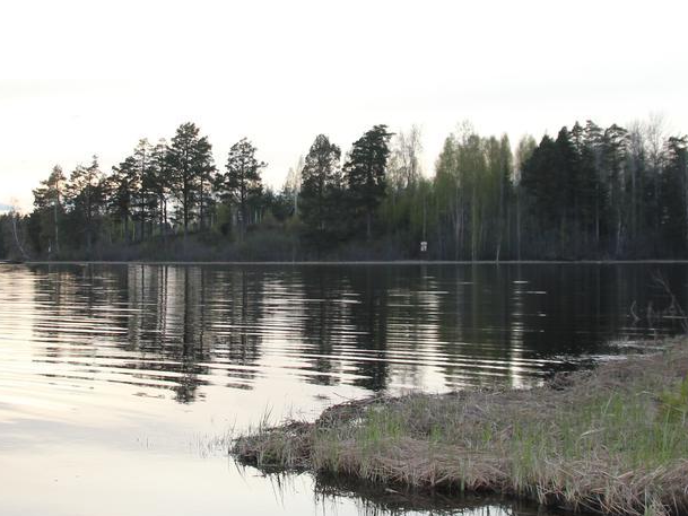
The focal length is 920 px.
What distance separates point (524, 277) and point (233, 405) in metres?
52.7

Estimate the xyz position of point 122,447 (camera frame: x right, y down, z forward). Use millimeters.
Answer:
(-2962, 2522, 12524)

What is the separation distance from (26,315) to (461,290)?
2405cm

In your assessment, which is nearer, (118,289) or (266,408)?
(266,408)

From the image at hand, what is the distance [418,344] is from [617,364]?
6110 millimetres

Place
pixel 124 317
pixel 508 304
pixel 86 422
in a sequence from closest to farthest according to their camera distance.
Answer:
pixel 86 422
pixel 124 317
pixel 508 304

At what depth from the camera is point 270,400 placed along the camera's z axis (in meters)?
16.5

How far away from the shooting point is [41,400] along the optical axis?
1619 centimetres

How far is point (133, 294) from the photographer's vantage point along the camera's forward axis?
154 ft

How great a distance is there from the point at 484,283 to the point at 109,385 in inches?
1617

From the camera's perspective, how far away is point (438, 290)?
1965 inches

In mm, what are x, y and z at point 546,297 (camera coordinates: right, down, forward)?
(9643, 1846, 44737)

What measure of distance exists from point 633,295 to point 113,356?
31.6 meters

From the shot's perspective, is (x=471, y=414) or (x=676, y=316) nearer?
(x=471, y=414)

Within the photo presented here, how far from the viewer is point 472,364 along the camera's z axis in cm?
2114

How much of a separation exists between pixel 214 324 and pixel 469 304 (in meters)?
13.3

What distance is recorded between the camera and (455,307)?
37994 mm

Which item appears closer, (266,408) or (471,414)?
(471,414)

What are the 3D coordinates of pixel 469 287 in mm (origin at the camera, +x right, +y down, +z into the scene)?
(7129, 1630, 53216)

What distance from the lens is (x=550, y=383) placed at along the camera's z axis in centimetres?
1772

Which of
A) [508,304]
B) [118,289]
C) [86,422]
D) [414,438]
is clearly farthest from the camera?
[118,289]

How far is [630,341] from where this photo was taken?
1029 inches

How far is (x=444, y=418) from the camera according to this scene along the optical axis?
1278cm
